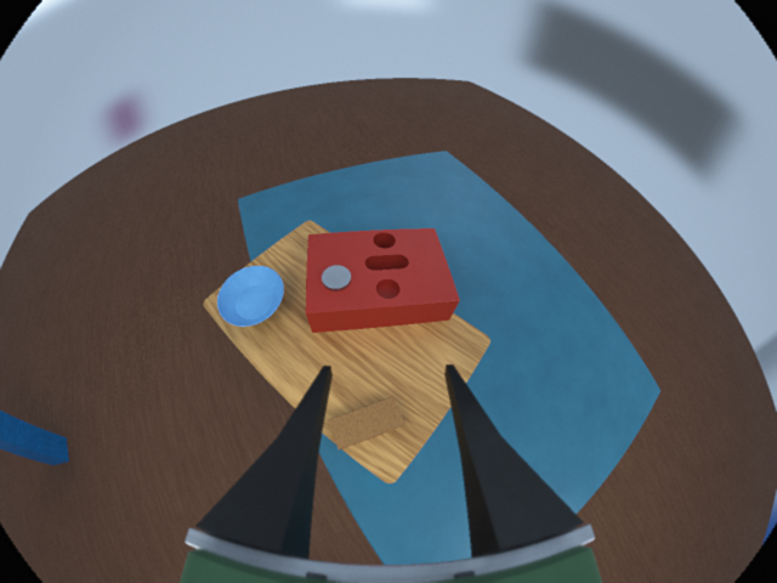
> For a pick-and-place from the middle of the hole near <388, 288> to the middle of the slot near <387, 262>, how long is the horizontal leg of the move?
45 millimeters
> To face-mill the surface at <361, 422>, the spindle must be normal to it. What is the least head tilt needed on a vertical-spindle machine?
0°
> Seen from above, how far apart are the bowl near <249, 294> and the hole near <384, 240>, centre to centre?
213 millimeters
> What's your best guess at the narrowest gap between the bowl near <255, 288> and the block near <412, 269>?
37 millimeters
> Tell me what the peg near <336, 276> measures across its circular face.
38 millimeters
